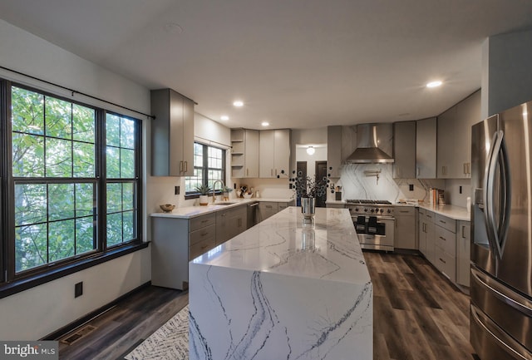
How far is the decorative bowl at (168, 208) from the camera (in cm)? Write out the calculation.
Opposite edges: (159, 206), (175, 206)
Physical size ≈ 20.8 cm
Apparent size = 175 - 159 = 16 px
Focal length ≈ 240 px
Distance = focal length × physical size / apparent size = 240 × 20.8 / 16 = 312.0 cm
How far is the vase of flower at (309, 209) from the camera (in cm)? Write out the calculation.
Opposite edges: (308, 197), (308, 222)
Physical size ≈ 23.7 cm
Apparent size = 222 - 197 = 25 px
Distance = focal length × physical size / apparent size = 240 × 23.7 / 25 = 227.5 cm
